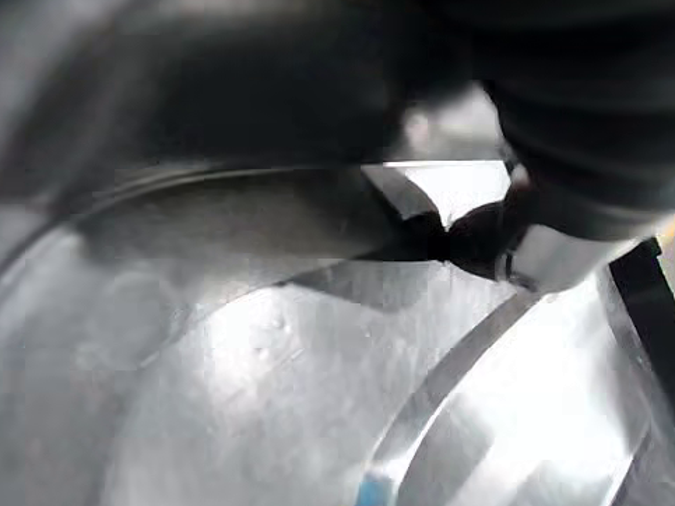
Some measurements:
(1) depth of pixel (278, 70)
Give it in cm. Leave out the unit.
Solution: 7.2
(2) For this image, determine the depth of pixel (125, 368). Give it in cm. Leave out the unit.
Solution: 7.7
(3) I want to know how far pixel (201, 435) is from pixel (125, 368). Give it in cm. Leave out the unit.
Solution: 2.1
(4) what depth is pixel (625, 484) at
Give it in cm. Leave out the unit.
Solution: 16.8
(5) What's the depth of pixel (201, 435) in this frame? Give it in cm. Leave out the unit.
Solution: 8.4
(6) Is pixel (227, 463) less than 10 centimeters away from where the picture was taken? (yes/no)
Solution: yes
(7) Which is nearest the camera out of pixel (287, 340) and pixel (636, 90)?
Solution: pixel (636, 90)
